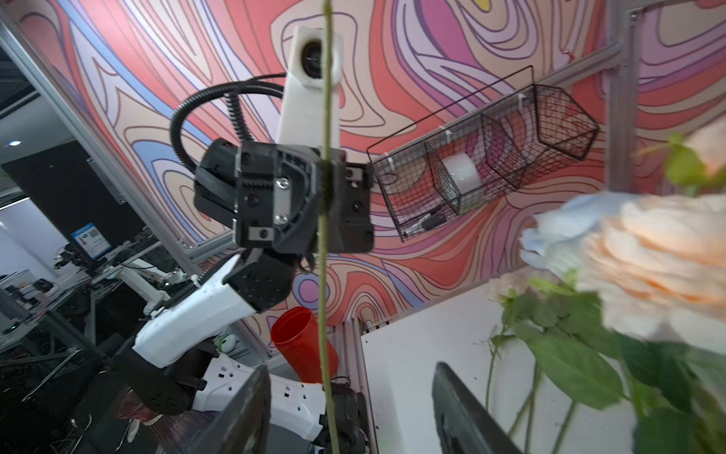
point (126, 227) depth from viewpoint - 26 in
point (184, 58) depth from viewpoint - 19 in
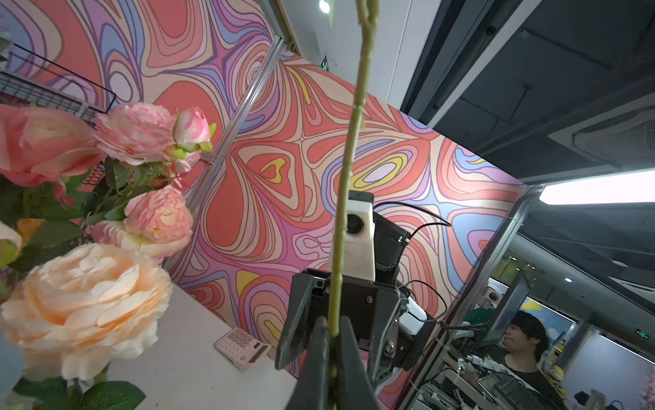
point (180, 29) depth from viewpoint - 23 in
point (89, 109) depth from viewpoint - 18 in
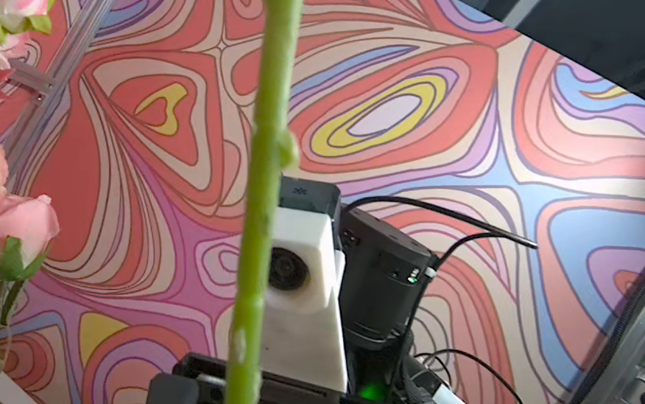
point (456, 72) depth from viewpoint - 34 in
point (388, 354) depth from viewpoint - 13 in
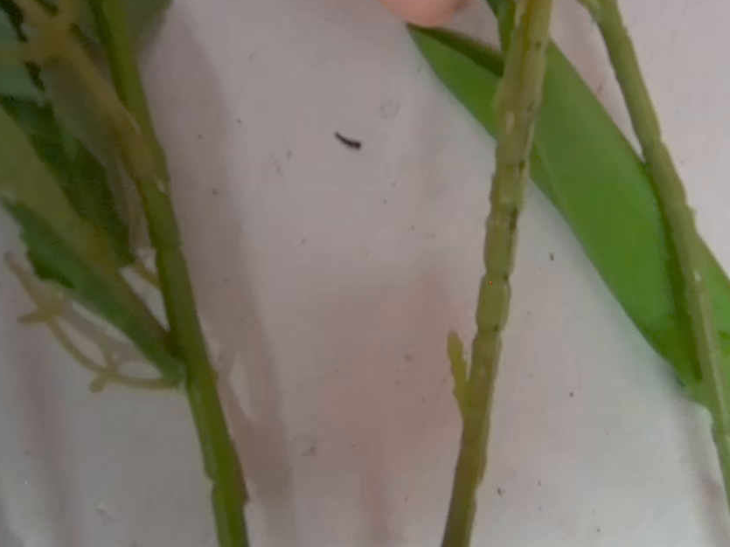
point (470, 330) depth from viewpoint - 5 in
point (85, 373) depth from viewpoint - 5 in
